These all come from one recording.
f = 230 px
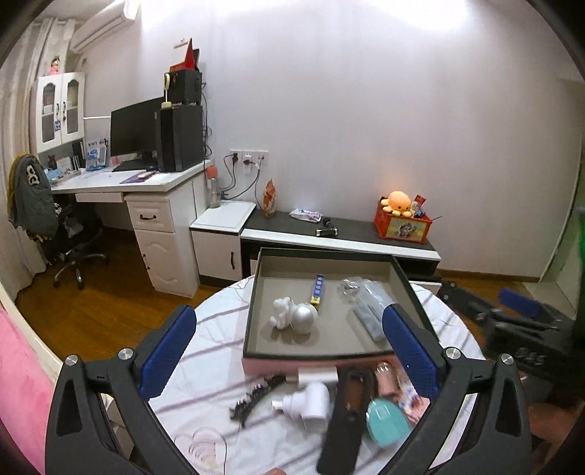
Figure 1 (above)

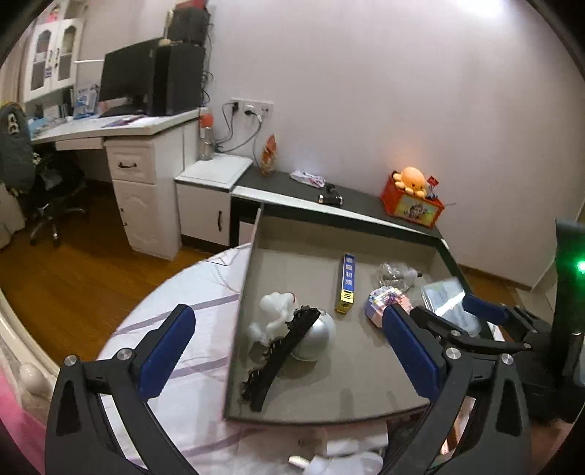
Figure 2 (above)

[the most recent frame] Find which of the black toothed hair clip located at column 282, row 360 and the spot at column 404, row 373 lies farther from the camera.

spot at column 404, row 373

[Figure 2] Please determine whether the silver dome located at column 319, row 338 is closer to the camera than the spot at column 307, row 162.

yep

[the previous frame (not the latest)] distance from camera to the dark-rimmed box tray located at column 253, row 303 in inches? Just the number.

13.1

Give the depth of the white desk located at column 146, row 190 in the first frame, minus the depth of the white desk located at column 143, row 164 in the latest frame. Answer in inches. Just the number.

6.0

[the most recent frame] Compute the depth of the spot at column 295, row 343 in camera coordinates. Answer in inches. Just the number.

6.1

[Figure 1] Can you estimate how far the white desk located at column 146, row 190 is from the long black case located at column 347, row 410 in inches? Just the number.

44.4

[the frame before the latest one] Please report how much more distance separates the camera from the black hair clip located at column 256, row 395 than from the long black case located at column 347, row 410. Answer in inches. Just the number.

1.2

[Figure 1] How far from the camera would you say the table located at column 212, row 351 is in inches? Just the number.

11.4

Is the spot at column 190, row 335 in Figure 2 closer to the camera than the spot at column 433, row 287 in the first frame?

yep

